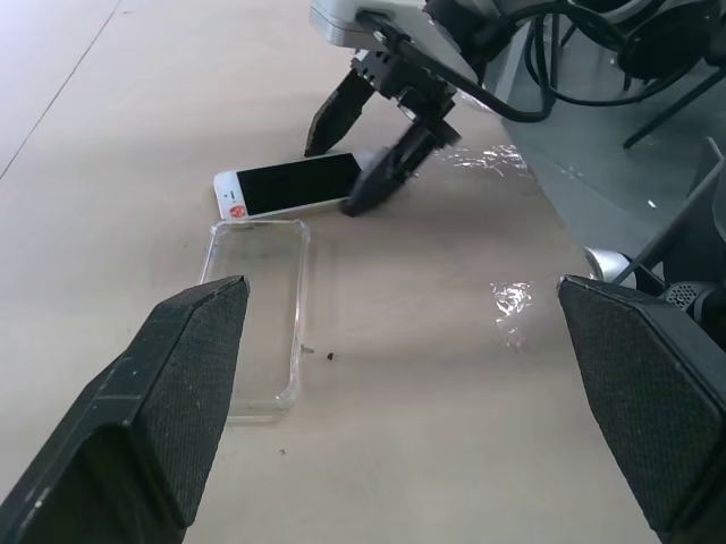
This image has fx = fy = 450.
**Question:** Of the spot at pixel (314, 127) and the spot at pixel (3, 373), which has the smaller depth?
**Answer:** The spot at pixel (3, 373)

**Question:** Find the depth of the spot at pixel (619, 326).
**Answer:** Approx. 7.7 centimeters

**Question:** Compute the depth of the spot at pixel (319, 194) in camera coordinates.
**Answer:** Approx. 30.5 centimeters

